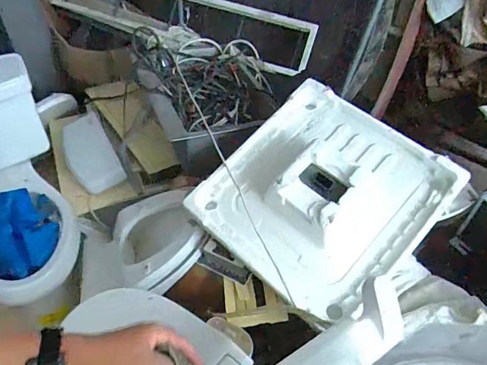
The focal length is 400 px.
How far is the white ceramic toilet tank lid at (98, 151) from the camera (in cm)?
167.2
